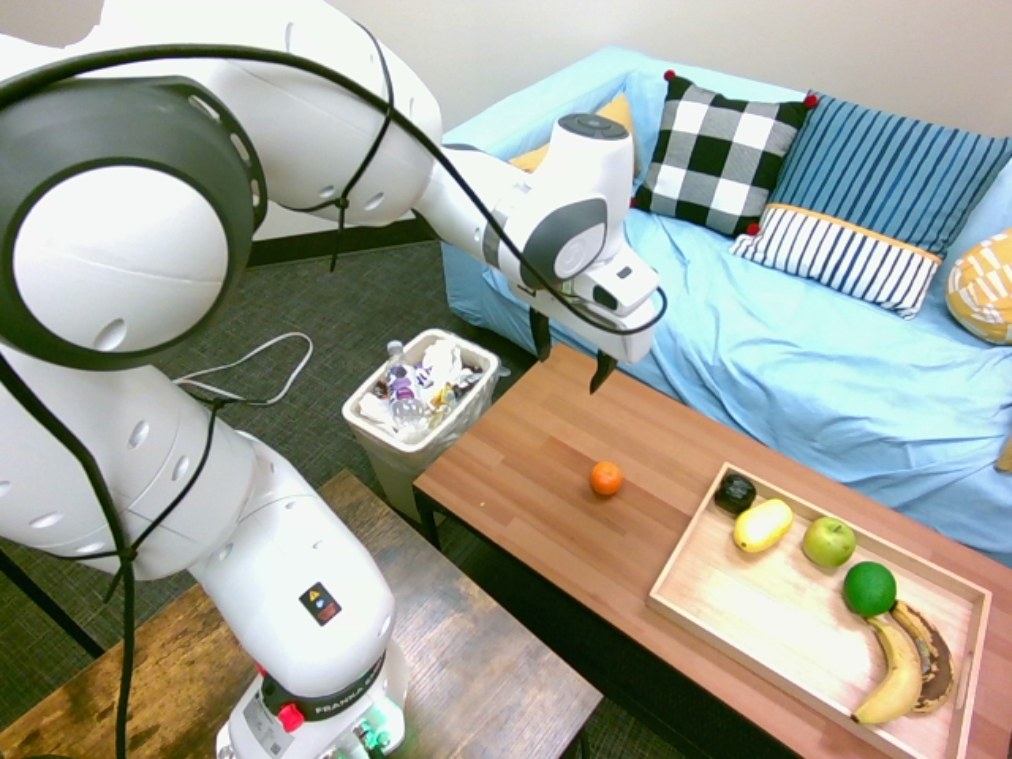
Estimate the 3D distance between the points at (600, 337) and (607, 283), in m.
0.092
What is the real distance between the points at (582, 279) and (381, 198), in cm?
33.6
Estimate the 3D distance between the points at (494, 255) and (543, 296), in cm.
18.8
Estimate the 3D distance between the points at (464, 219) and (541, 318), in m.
0.245
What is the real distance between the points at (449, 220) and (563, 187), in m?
0.118
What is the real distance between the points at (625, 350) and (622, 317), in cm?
5.2
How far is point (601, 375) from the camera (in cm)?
80.3
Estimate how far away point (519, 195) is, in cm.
57.6
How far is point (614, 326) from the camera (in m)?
0.717
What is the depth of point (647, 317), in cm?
70.1
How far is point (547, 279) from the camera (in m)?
0.594
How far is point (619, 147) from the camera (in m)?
0.589
